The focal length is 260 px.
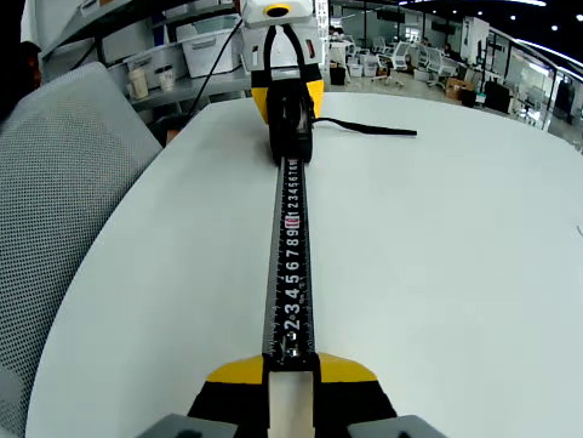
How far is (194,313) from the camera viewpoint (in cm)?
14.6

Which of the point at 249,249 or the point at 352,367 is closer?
the point at 352,367

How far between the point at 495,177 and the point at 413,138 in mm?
128

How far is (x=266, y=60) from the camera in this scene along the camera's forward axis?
10.17 inches

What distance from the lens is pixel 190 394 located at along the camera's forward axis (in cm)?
10.6

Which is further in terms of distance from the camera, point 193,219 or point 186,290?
point 193,219

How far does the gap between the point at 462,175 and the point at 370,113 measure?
21.1 cm

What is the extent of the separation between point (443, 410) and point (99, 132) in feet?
1.43

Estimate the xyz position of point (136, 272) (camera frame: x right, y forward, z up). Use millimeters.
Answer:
(-123, 173, -40)

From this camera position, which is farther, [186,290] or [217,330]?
[186,290]

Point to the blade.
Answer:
(292, 263)

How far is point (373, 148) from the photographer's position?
297 mm

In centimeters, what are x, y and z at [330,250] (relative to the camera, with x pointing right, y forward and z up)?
(2.7, 17.8, -2.2)

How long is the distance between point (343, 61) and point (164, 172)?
158.27 inches

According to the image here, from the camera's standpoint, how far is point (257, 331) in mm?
135

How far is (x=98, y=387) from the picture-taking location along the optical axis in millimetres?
101

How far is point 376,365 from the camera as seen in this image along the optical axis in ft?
0.38

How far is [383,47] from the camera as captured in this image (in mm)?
4311
